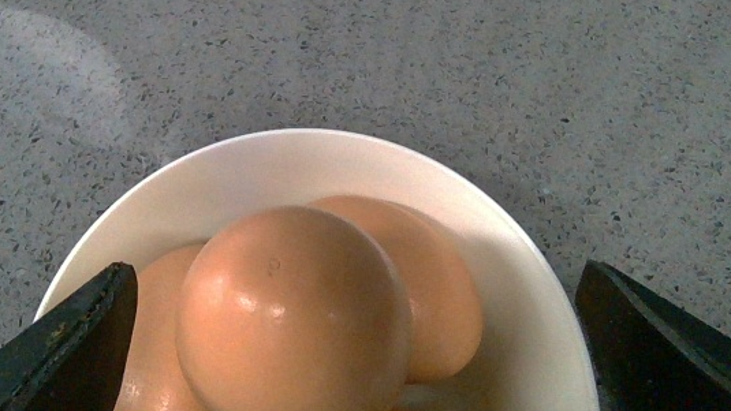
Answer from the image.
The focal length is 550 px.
### Is the white bowl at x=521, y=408 at a distance of less than 100 millimeters from the tips of the gripper fingers?
yes

### Estimate the distance between the camera and the smooth brown egg at x=293, y=327. [millimetres] A rough figure will do. Leave out the unit.
84

